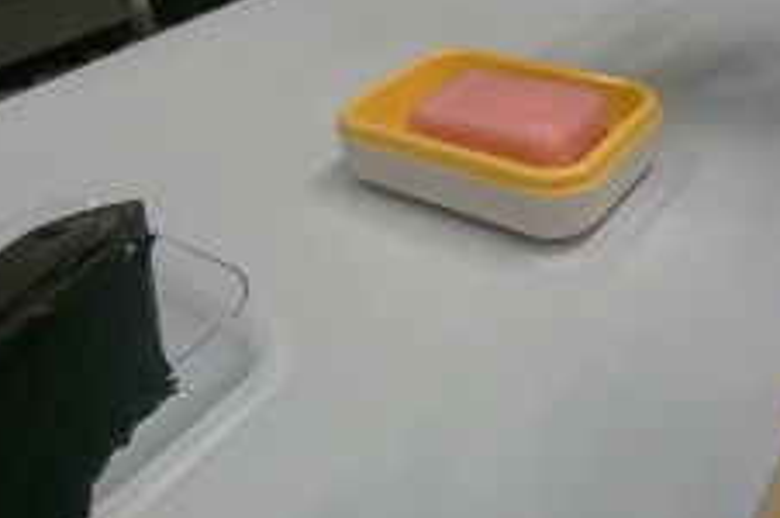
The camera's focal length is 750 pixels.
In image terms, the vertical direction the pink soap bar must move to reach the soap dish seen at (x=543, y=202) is down.
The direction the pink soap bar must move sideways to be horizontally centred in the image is left.
